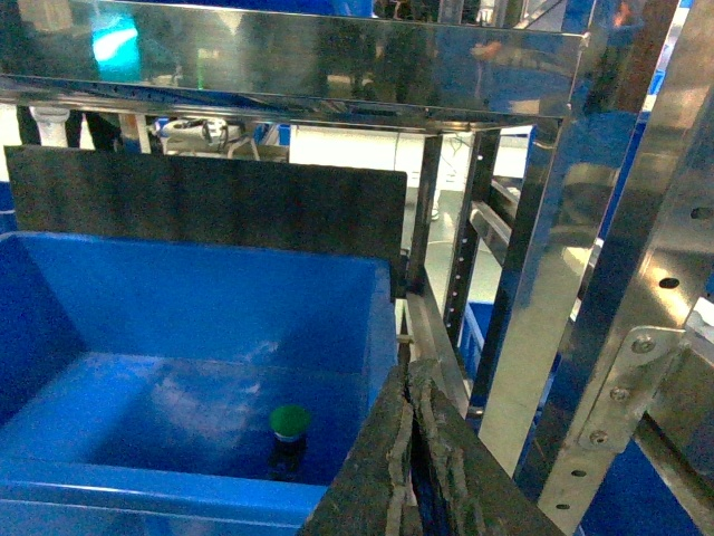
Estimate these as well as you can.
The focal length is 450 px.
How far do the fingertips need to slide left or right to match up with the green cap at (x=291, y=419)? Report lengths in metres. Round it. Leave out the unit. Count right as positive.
-0.08
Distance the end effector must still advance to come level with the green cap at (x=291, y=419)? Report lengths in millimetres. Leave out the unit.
214
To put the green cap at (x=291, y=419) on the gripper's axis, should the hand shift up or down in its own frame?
down
